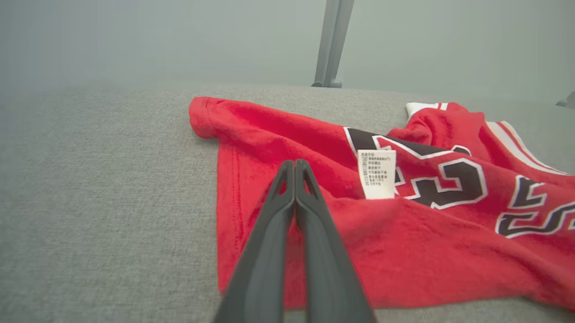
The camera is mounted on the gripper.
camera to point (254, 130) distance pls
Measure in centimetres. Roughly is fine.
That's 20 centimetres.

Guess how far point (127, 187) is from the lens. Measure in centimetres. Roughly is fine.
Somewhere near 17 centimetres.

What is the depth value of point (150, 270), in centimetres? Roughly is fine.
That's 13 centimetres.

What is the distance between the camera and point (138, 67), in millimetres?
Maybe 577 millimetres.

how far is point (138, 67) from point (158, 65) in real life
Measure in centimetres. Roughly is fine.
Somewhere around 5 centimetres.

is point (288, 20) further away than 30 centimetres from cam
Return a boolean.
true

